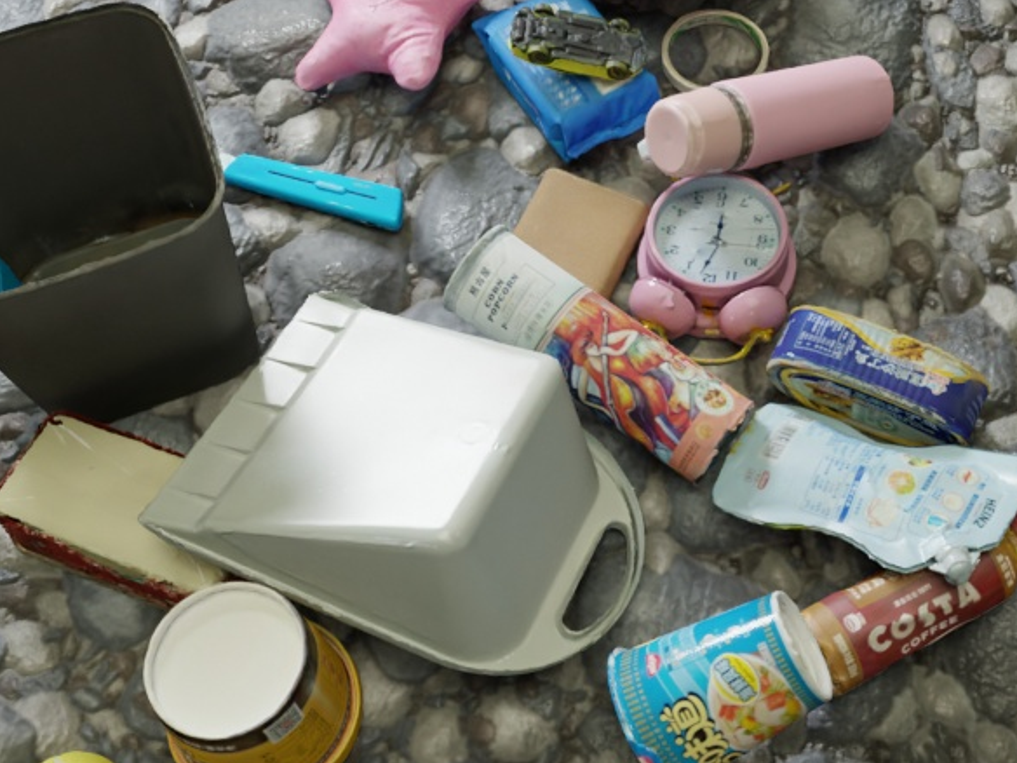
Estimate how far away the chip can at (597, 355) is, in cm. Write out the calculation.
Opposite edges: (463, 257), (728, 445)
Physical size parallel to the image plane ≈ 22.0 cm
Size in the image = √((728 − 463)² + (445 − 257)²) = 325 px
Focal length ≈ 1600 px
Depth = focal length × physical size ÷ size in the image = 1600 × 22.0 ÷ 325 = 108.3 cm
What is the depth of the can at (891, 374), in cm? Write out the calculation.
Opposite edges: (775, 342), (979, 418)
Physical size parallel to the image plane ≈ 14.9 cm
Size in the image = √((979 − 775)² + (418 − 342)²) = 218 px
Depth = focal length × physical size ÷ size in the image = 1600 × 14.9 ÷ 218 = 109.4 cm
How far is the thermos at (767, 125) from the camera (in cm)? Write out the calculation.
Opposite edges: (640, 145), (894, 91)
Physical size parallel to the image plane ≈ 19.2 cm
Size in the image = √((894 − 640)² + (145 − 91)²) = 260 px
Depth = focal length × physical size ÷ size in the image = 1600 × 19.2 ÷ 260 = 118.2 cm
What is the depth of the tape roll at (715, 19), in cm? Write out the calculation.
Opposite edges: (660, 48), (771, 48)
Physical size parallel to the image plane ≈ 8.9 cm
Size in the image = 771 − 660 = 111 px
Depth = focal length × physical size ÷ size in the image = 1600 × 8.9 ÷ 111 = 128.3 cm
